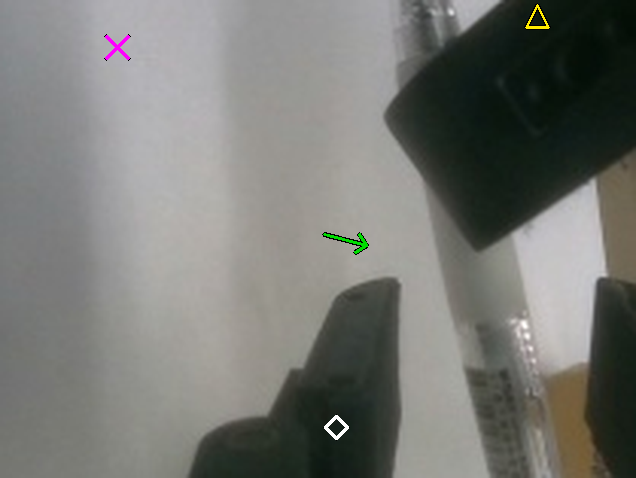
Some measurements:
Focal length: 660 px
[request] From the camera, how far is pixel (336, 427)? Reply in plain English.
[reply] The depth of pixel (336, 427) is 0.072 meters.
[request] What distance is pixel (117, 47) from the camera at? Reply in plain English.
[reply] In this image, the depth of pixel (117, 47) is roughly 0.137 meters.
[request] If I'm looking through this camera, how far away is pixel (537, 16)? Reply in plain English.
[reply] The range from the camera to pixel (537, 16) is 0.073 meters.
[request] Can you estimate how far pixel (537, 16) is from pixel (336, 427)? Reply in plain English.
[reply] Going straight from pixel (336, 427) to pixel (537, 16) covers 0.051 meters.
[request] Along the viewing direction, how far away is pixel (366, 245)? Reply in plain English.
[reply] The distance from the camera to pixel (366, 245) is 0.198 meters.
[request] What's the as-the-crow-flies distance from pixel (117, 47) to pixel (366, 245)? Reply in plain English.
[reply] The direct distance between pixel (117, 47) and pixel (366, 245) works out to 0.089 meters.
